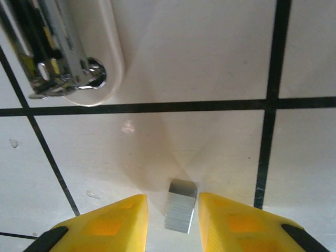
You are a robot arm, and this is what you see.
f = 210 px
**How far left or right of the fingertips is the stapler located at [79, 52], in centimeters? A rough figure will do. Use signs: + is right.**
-3

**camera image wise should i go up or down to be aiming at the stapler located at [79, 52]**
up

